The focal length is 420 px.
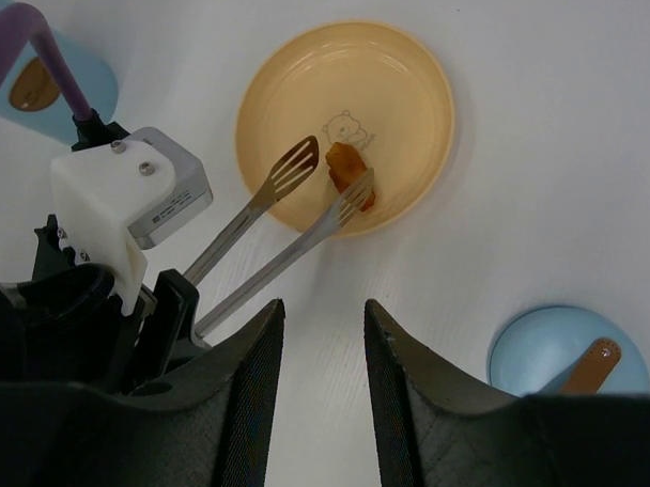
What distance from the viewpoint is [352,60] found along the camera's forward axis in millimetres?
390

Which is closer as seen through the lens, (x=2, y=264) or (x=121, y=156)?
(x=121, y=156)

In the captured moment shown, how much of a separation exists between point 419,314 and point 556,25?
0.899 ft

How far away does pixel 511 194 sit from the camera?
346 millimetres

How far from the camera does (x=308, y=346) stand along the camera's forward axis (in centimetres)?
37.7

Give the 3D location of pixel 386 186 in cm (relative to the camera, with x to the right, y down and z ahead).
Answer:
(5.4, -5.0, 36.9)

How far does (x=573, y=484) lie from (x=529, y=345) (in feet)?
1.055

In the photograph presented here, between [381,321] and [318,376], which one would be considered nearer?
[381,321]

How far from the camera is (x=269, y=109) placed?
0.405m

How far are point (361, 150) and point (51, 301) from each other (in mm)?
278

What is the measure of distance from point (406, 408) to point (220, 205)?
37.3cm

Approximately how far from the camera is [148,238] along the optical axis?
171 millimetres

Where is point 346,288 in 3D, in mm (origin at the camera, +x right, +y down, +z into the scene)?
(20, 41, 374)

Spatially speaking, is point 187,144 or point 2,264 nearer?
point 187,144

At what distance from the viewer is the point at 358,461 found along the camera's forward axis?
35.2cm

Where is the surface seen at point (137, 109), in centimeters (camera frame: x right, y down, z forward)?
(-20.6, -14.7, 46.1)

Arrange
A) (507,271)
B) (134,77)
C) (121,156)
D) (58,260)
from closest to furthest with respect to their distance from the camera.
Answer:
(121,156)
(58,260)
(507,271)
(134,77)

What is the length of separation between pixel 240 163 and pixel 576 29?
313 millimetres

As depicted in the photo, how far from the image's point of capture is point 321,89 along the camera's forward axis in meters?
0.397

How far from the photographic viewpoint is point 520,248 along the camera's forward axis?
0.339 metres

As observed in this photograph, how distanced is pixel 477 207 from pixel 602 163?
0.102m

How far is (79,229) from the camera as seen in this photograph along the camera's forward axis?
0.581ft

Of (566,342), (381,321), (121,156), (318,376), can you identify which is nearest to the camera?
(381,321)
